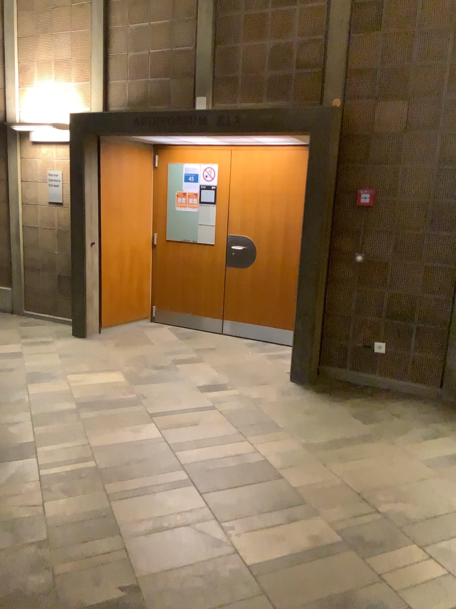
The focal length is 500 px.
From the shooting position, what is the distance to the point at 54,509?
241 cm

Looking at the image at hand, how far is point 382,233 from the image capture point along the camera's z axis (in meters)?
4.18

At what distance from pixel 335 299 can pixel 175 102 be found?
2.40 metres

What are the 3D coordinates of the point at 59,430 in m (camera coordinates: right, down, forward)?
(-1.06, 0.84, 3.19)

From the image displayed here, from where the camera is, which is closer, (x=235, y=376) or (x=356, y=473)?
(x=356, y=473)

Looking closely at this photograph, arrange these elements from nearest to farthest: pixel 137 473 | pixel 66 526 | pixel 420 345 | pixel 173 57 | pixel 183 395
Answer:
pixel 66 526 < pixel 137 473 < pixel 183 395 < pixel 420 345 < pixel 173 57

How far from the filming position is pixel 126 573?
6.66 ft

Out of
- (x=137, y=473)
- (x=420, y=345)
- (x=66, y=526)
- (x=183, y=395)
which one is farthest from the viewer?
(x=420, y=345)

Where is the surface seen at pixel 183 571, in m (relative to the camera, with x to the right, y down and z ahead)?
(-0.18, 1.12, 2.06)

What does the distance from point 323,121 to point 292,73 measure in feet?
2.07

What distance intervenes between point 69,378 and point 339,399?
7.19 feet

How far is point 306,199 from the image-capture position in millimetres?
4090

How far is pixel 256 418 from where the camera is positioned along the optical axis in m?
3.57

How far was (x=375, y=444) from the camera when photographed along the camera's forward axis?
326 centimetres

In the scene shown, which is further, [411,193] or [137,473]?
[411,193]

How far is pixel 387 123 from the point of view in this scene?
402 centimetres

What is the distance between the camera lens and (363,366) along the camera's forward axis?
442 cm

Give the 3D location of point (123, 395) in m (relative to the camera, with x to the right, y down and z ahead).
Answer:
(-0.79, 0.74, 3.84)

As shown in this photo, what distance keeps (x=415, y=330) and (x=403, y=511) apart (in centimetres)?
193

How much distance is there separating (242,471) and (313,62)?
3.29m

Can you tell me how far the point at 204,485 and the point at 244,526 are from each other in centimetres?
38

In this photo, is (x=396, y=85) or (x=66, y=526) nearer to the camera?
(x=66, y=526)

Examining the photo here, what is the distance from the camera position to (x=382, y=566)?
85.2 inches
